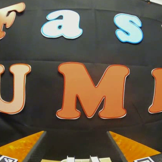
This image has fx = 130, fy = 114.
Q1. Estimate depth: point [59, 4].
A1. 25.5 inches

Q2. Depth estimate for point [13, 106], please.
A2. 24.4 inches

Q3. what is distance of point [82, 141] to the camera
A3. 25.4 inches

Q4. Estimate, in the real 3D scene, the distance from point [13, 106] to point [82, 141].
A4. 18.0 inches

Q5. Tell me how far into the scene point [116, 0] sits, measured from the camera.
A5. 26.1 inches

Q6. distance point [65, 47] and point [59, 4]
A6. 14.4 inches

